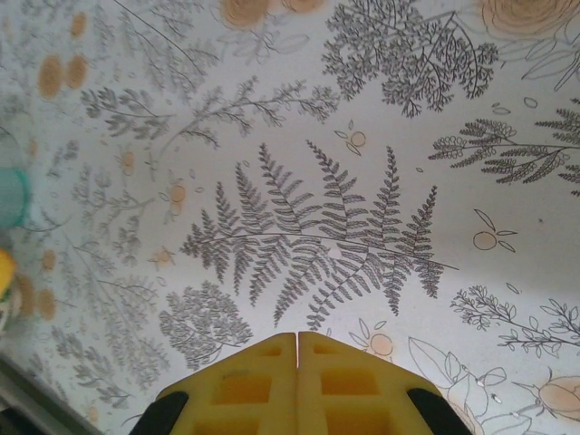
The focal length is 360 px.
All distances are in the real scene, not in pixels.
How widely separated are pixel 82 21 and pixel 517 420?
1.280 feet

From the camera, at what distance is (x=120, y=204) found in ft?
0.86

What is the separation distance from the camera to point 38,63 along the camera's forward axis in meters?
0.32

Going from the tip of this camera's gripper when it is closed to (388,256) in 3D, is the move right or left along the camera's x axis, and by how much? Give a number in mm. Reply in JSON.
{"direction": "right", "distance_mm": 44}

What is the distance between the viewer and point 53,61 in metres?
0.31

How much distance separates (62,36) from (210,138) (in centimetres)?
20.2

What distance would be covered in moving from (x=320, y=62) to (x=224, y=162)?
0.262 ft

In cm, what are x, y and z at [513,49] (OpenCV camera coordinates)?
(9.0, -6.9, 14.3)

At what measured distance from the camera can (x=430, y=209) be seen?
15.8 cm

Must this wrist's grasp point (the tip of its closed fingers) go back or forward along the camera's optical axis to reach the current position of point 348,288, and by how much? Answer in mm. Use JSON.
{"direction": "forward", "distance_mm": 83}

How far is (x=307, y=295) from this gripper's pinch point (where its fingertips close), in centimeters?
9.4

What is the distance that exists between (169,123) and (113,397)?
0.683 feet

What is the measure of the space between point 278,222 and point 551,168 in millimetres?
126

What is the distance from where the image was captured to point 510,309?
14.3 centimetres

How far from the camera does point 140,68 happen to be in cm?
25.3

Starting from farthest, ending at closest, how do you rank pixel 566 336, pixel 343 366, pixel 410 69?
pixel 410 69 > pixel 566 336 > pixel 343 366

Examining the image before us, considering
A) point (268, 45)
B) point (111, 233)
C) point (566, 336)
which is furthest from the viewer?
point (111, 233)

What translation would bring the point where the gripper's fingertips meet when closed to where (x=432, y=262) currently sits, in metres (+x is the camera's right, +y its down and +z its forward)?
(0.061, -0.015, 0.064)

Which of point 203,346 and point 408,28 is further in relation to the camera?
point 203,346

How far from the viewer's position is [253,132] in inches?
8.08

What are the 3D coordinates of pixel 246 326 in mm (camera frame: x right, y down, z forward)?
(-27, 64, 206)

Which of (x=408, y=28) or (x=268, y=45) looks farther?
(x=268, y=45)

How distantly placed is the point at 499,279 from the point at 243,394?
0.12m

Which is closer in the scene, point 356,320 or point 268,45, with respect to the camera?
point 356,320

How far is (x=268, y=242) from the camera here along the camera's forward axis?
19.9 cm

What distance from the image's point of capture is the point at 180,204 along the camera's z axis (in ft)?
0.76

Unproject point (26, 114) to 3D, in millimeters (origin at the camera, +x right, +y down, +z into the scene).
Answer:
(-252, -97, 331)
